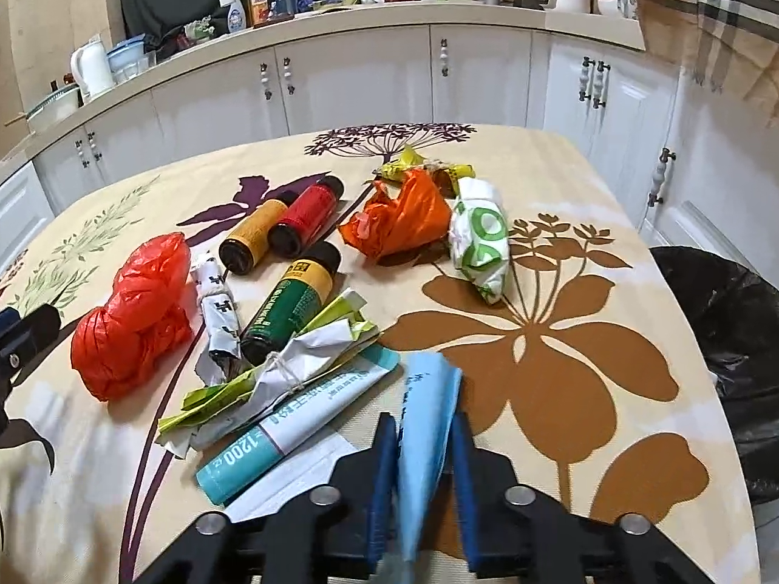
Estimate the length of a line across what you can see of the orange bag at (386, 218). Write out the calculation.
True span ≈ 5.4 cm
Edges: (341, 234), (443, 198)
Apparent span = √((443 - 341)² + (234 - 198)²) = 108 px
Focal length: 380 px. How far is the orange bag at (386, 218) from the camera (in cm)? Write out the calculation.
Depth = focal length · true span / apparent span = 380 · 5.4 / 108 = 19.0 cm
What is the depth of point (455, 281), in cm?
18.0
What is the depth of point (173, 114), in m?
0.819
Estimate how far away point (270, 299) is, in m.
0.148
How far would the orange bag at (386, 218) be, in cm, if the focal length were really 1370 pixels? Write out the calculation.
Depth = focal length · true span / apparent span = 1370 · 5.4 / 108 = 68.5 cm
